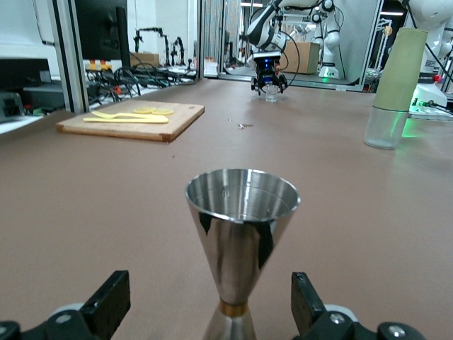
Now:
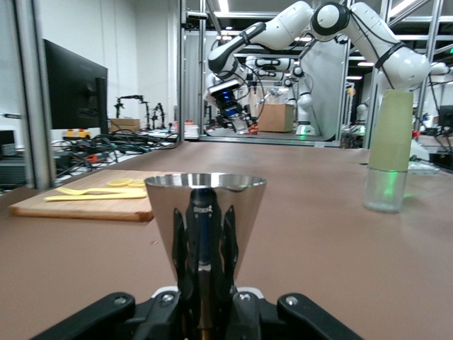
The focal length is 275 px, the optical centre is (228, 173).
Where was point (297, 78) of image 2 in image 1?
[327, 13]
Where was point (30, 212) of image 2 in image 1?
[73, 130]
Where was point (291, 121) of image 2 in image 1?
[316, 62]
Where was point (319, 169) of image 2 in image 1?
[332, 110]
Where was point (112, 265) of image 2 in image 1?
[143, 169]
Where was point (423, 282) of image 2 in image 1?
[391, 197]
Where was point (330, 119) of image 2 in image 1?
[356, 61]
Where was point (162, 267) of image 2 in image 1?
[182, 172]
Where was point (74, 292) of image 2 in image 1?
[117, 183]
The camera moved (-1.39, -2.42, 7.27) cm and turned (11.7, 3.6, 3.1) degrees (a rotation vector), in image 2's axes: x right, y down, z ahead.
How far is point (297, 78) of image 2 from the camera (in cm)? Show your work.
Match in image 1: (327, 13)
Lens distortion: small
Without the rotation = (327, 13) rotated by (-11.7, -3.6, -3.1) degrees = (294, 79)
Parallax in x = 294 - 297 = -3 px, too small to triangulate
Depth by eye ≈ 284.7 cm
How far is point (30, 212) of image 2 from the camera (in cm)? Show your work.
Match in image 1: (73, 130)
Lens distortion: small
Without the rotation = (73, 130) rotated by (-11.7, -3.6, -3.1) degrees = (50, 195)
Parallax in x = 50 - 30 = 20 px
Pixels from centre = 50 - 228 = -178 px
Depth = (focal length * move right - pixels from centre * move ahead) / parallax = (275 * (-1.39) - (-178) * 7.27) / 20 = (-382.25 - (-1294.06)) / 20 = 911.81 / 20 = 45.6 cm
